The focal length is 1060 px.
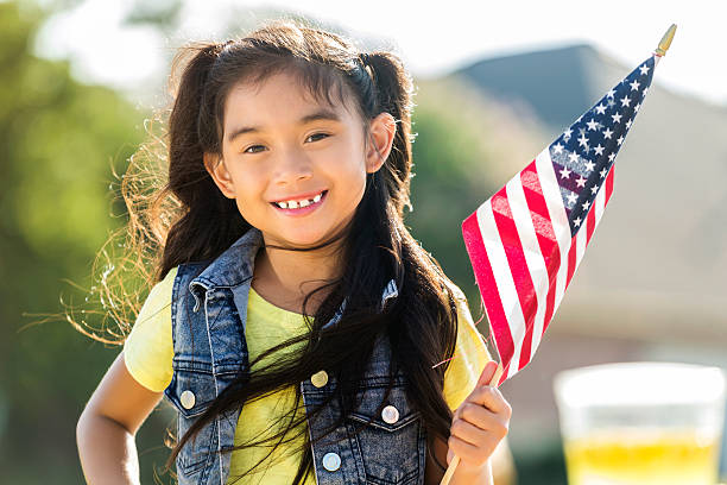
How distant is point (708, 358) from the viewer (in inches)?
538

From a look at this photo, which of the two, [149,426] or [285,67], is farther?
[149,426]

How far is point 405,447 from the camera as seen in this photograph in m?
2.26

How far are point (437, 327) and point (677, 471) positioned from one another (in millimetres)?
1067

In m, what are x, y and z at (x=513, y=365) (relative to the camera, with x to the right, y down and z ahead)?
(0.32, 0.26, 2.26)

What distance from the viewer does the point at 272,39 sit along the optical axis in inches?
93.0

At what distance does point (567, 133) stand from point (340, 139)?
0.49m

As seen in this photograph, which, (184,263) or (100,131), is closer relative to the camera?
(184,263)

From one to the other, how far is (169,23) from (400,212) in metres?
11.8

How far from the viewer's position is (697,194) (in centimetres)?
1639

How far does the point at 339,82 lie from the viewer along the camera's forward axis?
2344 millimetres

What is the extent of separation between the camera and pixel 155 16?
13719mm

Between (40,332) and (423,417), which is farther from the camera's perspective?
(40,332)

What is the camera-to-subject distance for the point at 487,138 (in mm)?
14445

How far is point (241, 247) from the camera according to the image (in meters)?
2.50

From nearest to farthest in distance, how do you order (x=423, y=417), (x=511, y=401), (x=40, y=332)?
1. (x=423, y=417)
2. (x=40, y=332)
3. (x=511, y=401)

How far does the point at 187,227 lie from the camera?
2.64 meters

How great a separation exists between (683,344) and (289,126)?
12.4m

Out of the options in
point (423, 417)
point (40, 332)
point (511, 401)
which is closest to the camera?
point (423, 417)

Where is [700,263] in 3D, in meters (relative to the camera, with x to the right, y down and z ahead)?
(4.83, 0.30, 15.20)

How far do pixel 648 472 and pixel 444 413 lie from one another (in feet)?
3.35

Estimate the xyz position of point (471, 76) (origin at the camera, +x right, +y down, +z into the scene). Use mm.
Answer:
(1920, -2959, 18922)

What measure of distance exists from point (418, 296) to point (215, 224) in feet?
1.96
